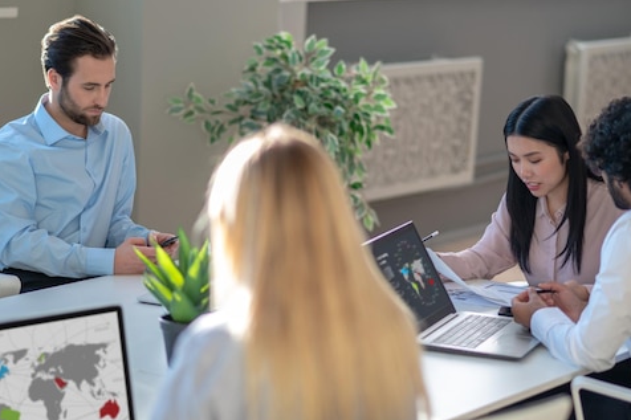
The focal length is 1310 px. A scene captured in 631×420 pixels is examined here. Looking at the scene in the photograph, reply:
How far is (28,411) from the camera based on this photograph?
2120mm

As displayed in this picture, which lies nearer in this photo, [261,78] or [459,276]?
[459,276]

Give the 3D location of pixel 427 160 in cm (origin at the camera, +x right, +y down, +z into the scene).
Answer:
(52, -23, 614)

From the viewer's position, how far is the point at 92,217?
11.6 ft

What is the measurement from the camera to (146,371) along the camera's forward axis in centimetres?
252

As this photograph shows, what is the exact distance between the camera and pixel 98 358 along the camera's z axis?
219cm

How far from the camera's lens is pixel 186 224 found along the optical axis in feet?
16.0

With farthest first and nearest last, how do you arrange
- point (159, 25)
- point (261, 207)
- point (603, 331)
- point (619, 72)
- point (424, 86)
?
1. point (619, 72)
2. point (424, 86)
3. point (159, 25)
4. point (603, 331)
5. point (261, 207)

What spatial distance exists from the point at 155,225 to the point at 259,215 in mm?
3141

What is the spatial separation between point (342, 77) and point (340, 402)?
4028 millimetres

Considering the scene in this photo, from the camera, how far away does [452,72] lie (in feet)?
20.2

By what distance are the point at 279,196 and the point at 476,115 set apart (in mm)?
4823

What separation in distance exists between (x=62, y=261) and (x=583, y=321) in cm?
135

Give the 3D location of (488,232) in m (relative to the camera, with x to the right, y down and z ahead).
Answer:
(0.46, 0.06, 3.47)

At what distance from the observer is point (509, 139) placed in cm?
331

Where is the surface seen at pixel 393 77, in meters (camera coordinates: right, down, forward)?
(0.34, -0.59, 5.82)

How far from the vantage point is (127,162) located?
11.9 ft

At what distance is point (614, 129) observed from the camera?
2701 mm

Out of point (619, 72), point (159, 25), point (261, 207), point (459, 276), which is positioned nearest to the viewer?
point (261, 207)

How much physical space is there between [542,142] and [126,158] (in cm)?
115

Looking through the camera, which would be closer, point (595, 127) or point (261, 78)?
point (595, 127)

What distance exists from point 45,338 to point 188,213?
2726mm

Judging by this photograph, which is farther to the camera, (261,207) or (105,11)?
(105,11)
